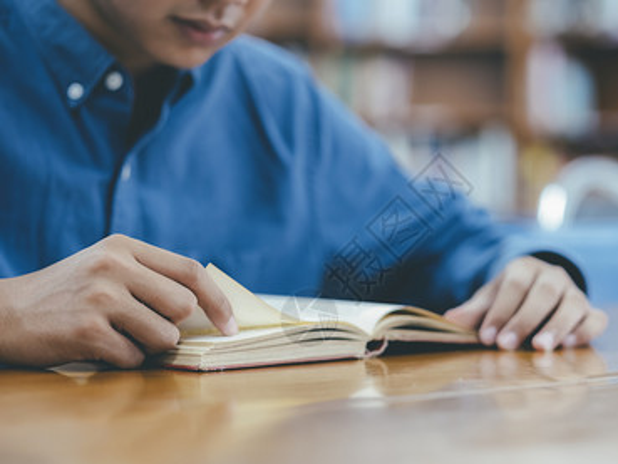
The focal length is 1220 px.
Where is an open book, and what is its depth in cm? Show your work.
Location: (302, 332)
Opposite edges: (181, 335), (473, 332)
Apparent size = √((473 − 181)² + (335 − 332)²) = 292 px
True size ≈ 25.8 cm
Depth = focal length × true size / apparent size = 1220 × 25.8 / 292 = 107.8 cm
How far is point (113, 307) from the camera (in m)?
0.99
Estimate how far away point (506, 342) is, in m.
1.16
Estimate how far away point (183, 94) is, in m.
1.43
